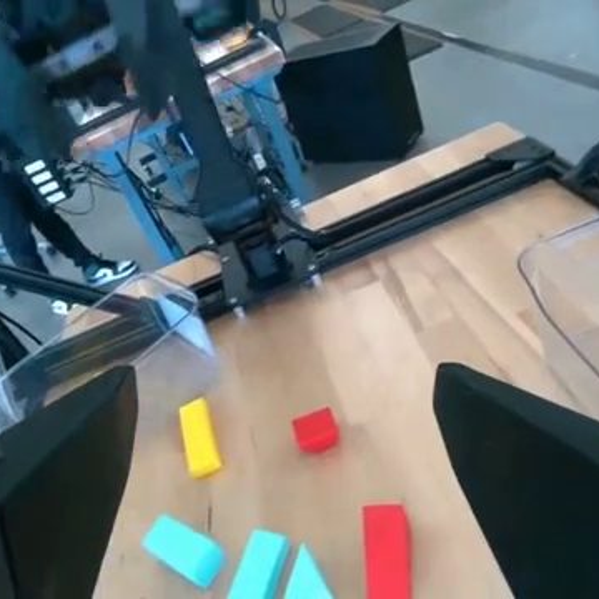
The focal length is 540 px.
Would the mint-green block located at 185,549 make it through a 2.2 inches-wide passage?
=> yes
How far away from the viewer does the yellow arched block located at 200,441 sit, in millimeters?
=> 539 millimeters
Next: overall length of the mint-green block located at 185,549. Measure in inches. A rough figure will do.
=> 3 inches
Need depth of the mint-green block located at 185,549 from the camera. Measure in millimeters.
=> 435 millimeters
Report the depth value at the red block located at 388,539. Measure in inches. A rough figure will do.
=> 15 inches
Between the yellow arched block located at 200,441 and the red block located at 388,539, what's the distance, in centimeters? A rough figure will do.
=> 21 centimeters
